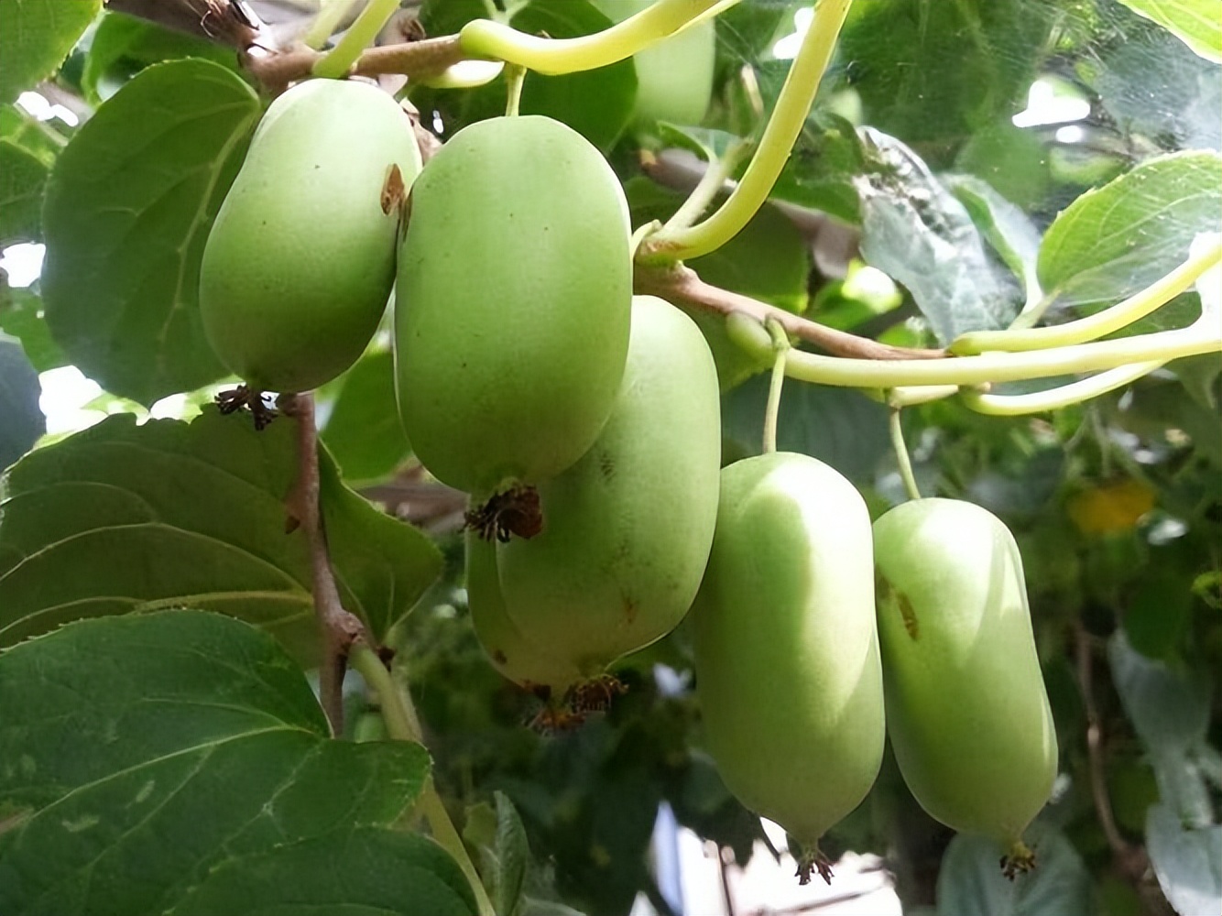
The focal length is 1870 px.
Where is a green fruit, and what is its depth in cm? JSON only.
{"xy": [790, 647], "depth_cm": 14.6}
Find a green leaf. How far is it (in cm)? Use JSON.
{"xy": [143, 226], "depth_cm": 17.6}
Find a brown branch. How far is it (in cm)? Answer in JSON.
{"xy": [319, 559], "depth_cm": 17.6}
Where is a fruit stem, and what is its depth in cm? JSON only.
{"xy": [1056, 394], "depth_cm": 17.8}
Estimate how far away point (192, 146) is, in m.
0.17
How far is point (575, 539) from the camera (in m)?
0.14
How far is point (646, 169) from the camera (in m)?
0.21
